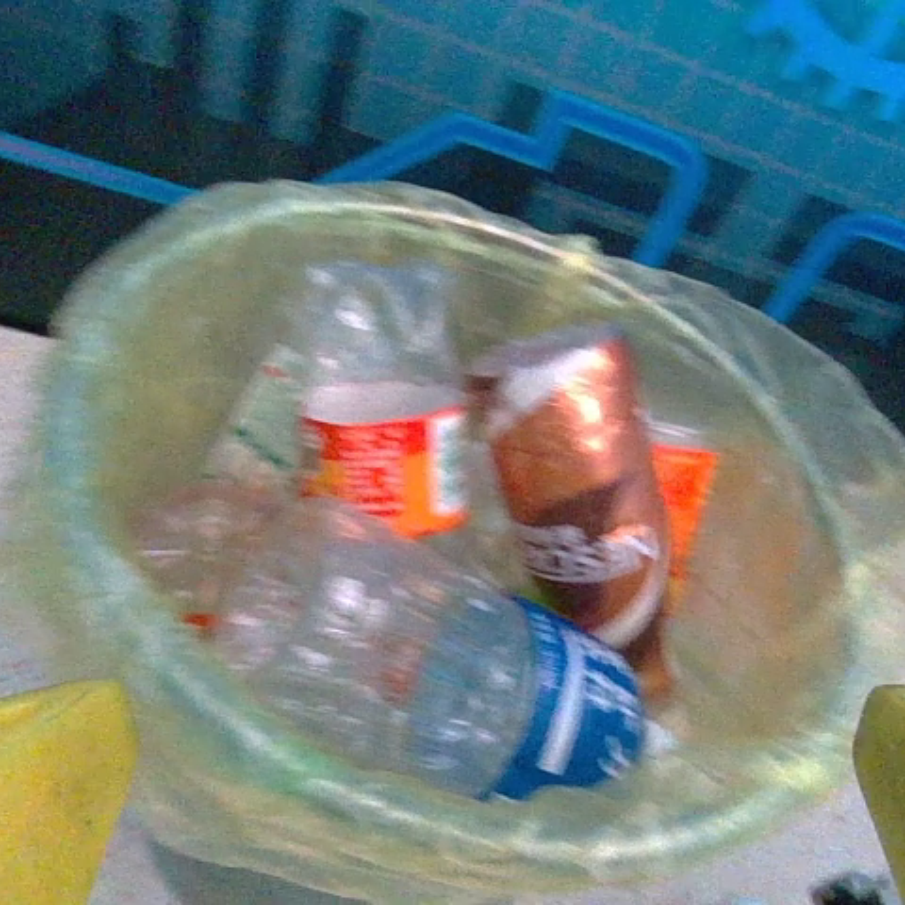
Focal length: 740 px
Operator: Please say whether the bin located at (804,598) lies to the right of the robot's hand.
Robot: Yes
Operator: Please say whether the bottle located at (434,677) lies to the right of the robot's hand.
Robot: No
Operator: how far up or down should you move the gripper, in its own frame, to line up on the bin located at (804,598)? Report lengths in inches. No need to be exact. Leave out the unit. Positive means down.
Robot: 3
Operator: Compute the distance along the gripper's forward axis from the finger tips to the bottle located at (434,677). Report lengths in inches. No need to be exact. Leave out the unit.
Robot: 3
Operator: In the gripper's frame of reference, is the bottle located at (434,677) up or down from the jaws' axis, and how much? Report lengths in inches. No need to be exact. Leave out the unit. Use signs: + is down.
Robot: 3
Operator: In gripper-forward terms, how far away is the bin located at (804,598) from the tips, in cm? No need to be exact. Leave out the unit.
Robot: 13
